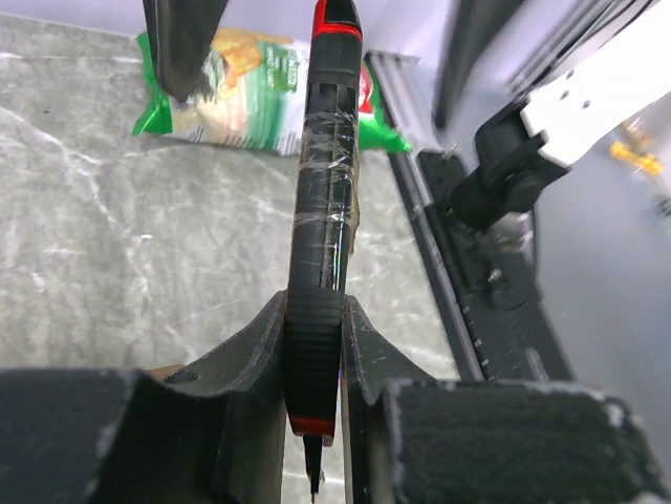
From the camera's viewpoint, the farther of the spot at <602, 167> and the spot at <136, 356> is the spot at <602, 167>.
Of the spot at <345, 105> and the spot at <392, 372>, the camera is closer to the spot at <392, 372>.
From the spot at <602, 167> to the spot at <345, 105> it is 76.0 centimeters.
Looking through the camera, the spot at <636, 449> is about 3.2 centimeters away.
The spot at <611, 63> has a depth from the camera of 33.7 centimeters.
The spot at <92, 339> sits 30.4 centimeters from the camera.
